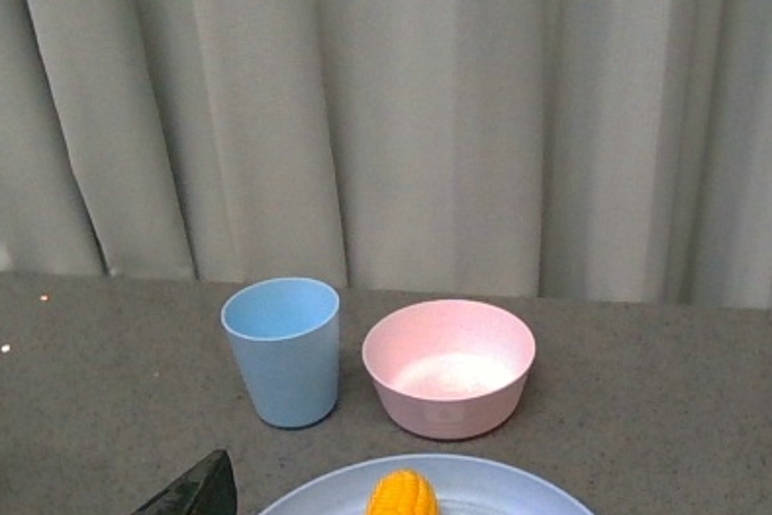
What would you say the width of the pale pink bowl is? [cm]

11.1

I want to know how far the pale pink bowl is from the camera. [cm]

58.8

